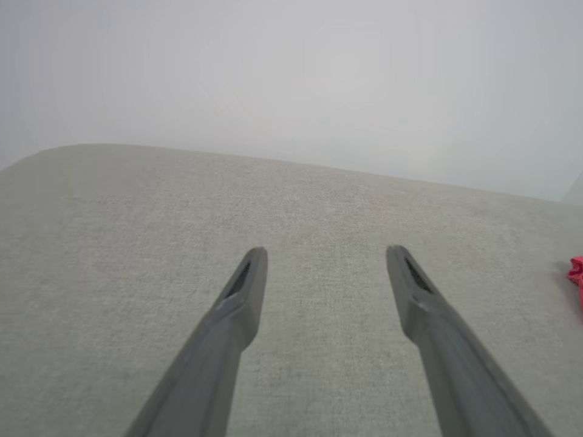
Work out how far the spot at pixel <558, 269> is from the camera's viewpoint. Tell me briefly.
About 10.6 inches from the camera.

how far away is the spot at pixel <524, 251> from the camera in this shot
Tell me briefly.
It's roughly 11.3 inches from the lens.

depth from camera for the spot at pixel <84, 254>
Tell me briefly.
Looks like 9.6 inches.

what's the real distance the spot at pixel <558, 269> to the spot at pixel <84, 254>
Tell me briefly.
About 17.0 inches.

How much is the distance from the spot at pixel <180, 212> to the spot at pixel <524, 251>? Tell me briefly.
I'd say 14.0 inches.

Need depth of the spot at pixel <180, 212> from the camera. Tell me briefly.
Roughly 11.5 inches.

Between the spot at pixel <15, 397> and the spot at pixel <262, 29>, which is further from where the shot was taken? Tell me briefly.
The spot at pixel <262, 29>, by depth.

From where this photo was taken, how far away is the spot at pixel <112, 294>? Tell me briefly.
The spot at pixel <112, 294> sits about 8.5 inches away.

